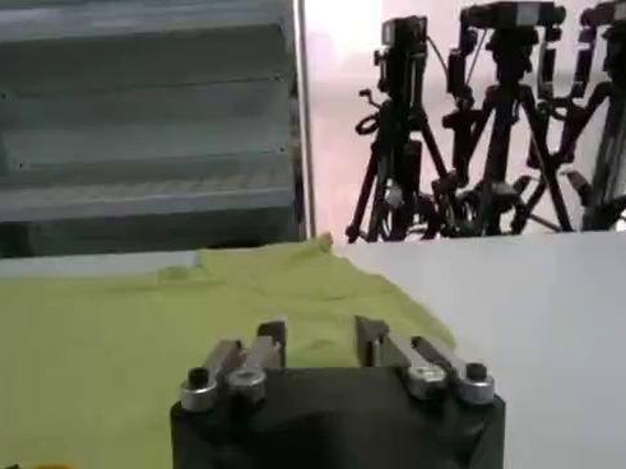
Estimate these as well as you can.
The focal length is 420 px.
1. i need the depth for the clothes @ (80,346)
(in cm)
roughly 32.8cm
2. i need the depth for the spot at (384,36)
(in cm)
roughly 94.4cm
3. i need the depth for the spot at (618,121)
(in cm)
roughly 100.1cm
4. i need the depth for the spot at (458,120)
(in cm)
roughly 96.0cm
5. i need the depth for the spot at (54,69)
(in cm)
roughly 116.5cm
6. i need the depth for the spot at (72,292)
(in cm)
roughly 40.8cm
